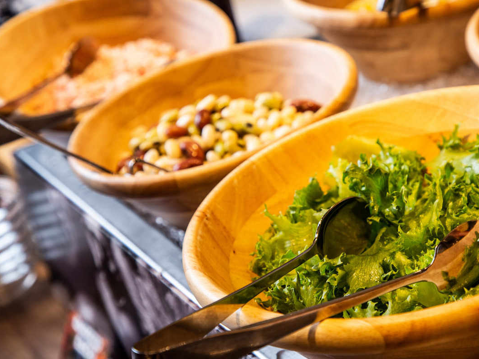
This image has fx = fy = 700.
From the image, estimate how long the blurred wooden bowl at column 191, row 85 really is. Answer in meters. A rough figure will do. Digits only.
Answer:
0.27
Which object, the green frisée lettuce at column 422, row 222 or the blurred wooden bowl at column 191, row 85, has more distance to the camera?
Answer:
blurred wooden bowl
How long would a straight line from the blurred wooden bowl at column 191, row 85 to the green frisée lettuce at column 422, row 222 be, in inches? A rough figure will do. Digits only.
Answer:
14
